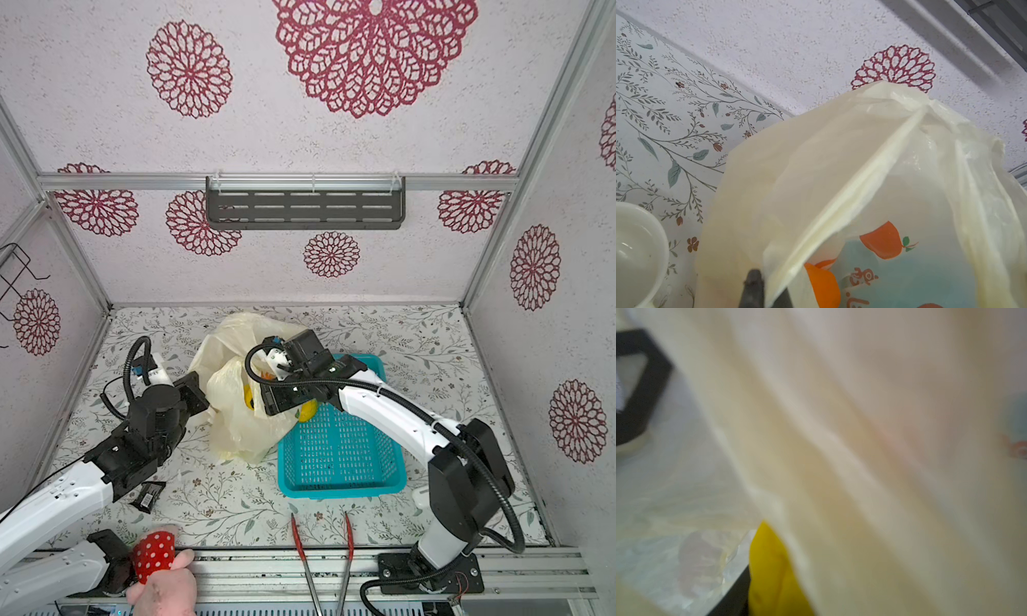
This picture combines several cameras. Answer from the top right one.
Q1. Verify: the spot at pixel <1015, 50> has smaller depth from the camera than the spot at pixel <860, 75>.
a: No
b: Yes
A1. b: Yes

Q2. The spot at pixel <985, 26> vs the spot at pixel <685, 177>: is the first one nearer the camera?
a: No
b: Yes
A2. a: No

Q3. Tell me if the spot at pixel <697, 21> is nearer to the camera than 20 centimetres.
a: Yes
b: No
A3. b: No

Q4. Measure the spot at pixel <985, 26> to the spot at pixel <697, 21>, straight line.
a: 24.5 centimetres
b: 47.4 centimetres
A4. b: 47.4 centimetres

